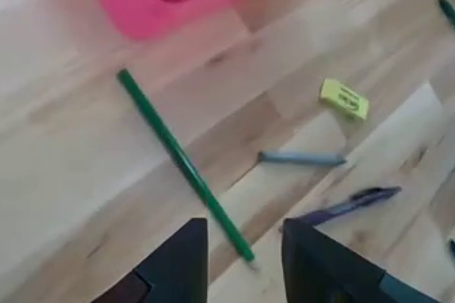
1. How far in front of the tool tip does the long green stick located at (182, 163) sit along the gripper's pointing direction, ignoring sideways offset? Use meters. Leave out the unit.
0.187
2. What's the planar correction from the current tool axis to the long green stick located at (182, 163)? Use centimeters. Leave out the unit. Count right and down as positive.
[-3.2, 4.5]
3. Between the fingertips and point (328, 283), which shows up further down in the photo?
point (328, 283)
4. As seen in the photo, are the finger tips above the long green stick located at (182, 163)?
no
